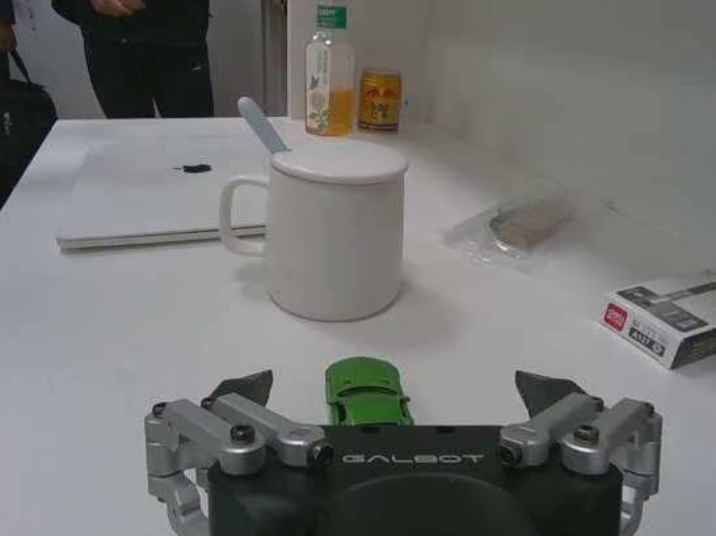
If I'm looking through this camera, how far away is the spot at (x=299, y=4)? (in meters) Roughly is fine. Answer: About 0.77 meters.
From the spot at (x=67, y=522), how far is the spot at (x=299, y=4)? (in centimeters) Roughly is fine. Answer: About 76 centimeters.
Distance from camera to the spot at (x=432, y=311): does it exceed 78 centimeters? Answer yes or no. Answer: No.
